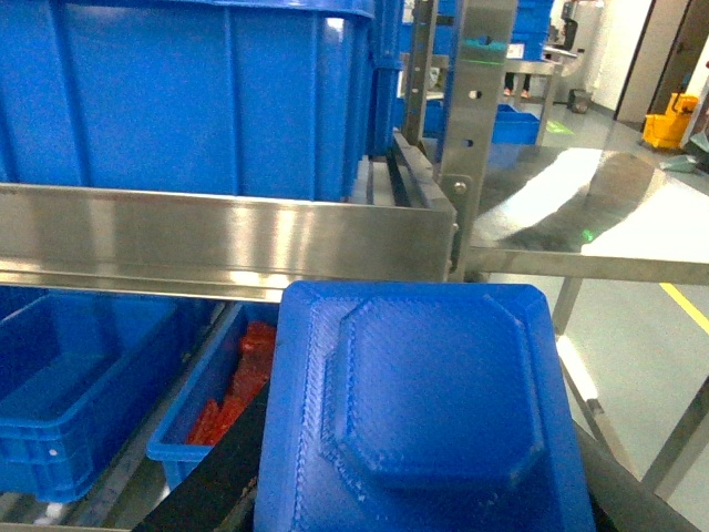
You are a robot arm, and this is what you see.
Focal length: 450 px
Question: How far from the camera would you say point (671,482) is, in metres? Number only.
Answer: 0.889

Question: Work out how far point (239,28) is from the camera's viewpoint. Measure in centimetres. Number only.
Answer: 32.6

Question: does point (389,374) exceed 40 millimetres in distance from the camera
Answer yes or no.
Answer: Yes

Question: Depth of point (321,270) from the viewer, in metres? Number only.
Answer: 0.399

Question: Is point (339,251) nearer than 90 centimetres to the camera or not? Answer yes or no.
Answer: Yes

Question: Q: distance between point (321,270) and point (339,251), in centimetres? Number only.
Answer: 2.5

